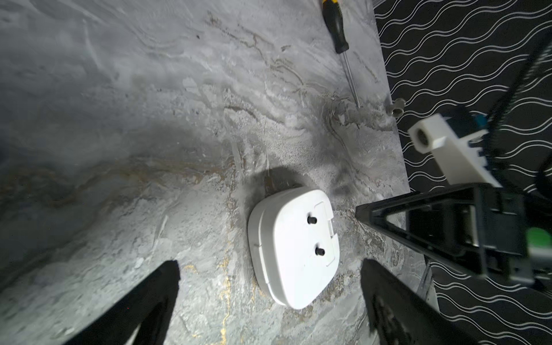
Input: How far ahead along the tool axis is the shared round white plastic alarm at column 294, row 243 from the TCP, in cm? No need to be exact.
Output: 6 cm forward.
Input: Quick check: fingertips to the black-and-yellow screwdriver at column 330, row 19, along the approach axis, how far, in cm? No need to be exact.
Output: The black-and-yellow screwdriver at column 330, row 19: 33 cm.
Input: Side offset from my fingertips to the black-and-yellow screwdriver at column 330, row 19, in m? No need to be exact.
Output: About 0.10 m right, I think.
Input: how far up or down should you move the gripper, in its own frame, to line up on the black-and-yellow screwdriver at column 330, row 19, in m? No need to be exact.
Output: It's 0.14 m up in the gripper's frame.
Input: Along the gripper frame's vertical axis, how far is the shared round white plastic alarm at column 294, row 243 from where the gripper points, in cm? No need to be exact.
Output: It's 5 cm down in the gripper's frame.
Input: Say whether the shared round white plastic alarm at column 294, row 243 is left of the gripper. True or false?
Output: False
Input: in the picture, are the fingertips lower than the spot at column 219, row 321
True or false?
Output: False.
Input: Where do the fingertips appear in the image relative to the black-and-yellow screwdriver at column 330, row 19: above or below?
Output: In the image, the fingertips are below the black-and-yellow screwdriver at column 330, row 19.
